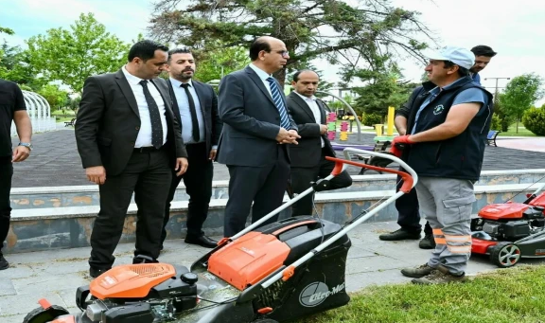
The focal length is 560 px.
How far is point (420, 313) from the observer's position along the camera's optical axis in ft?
11.2

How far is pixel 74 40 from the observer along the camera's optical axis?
3814 cm

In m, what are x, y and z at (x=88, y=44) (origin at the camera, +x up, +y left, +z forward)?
(7.85, 12.40, 38.19)

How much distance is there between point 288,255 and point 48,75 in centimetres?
4035

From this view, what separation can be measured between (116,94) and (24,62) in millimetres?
42668

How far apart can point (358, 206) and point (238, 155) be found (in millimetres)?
2430

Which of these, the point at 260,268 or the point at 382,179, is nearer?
the point at 260,268

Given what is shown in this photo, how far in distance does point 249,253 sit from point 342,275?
0.61 m

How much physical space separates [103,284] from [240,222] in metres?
1.62

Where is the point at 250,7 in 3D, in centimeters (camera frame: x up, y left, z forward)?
(494, 71, 1789)

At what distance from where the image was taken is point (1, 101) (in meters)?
4.26

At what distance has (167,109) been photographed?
405cm

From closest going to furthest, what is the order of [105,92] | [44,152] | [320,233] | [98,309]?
[98,309]
[320,233]
[105,92]
[44,152]

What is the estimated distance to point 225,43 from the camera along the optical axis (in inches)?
759

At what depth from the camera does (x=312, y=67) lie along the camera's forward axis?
19.9 meters

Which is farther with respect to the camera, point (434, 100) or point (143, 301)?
point (434, 100)

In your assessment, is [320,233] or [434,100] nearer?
[320,233]

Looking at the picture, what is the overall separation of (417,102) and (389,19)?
15625 millimetres

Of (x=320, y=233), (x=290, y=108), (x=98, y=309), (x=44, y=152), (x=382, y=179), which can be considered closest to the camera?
(x=98, y=309)

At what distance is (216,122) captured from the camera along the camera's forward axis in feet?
17.3

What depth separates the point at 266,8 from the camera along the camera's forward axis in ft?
58.1

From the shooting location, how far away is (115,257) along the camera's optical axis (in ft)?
15.9

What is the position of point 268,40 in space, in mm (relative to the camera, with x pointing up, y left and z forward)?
(888, 30, 4089)
